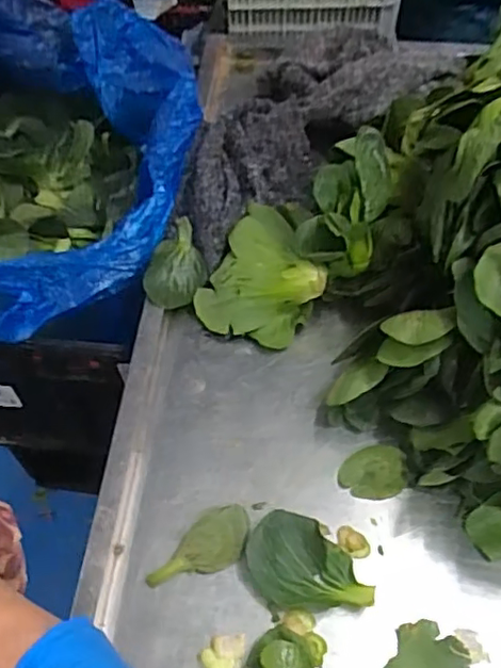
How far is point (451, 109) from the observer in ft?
1.934

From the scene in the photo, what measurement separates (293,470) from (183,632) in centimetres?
16.0

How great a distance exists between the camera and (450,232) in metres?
0.513

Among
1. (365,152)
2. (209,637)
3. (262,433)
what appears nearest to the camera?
(209,637)

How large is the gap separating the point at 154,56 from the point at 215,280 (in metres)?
0.353

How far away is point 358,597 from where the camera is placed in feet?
1.480

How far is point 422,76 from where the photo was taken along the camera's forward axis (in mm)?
711

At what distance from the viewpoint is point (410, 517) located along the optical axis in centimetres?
50.1

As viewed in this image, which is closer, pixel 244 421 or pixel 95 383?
pixel 244 421

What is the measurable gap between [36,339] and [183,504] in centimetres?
24.0

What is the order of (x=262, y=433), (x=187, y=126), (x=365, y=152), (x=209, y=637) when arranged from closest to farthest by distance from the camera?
1. (x=209, y=637)
2. (x=262, y=433)
3. (x=365, y=152)
4. (x=187, y=126)

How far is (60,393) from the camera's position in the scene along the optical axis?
706mm

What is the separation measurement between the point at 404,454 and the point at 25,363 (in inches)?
15.58

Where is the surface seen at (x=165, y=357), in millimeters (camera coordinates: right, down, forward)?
(-78, 26, 593)

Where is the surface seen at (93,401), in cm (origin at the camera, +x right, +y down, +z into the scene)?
(-17.3, 7.7, 70.4)

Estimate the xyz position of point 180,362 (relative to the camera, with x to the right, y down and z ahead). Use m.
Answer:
(-0.064, 0.031, 0.593)

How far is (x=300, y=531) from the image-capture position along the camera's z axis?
18.94 inches

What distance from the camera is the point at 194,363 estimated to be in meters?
0.596

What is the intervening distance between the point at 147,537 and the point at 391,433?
0.222 metres

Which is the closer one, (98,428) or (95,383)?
(95,383)

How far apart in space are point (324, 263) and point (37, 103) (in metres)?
0.596

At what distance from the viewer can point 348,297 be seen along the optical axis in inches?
24.53

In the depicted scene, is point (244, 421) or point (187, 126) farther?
point (187, 126)
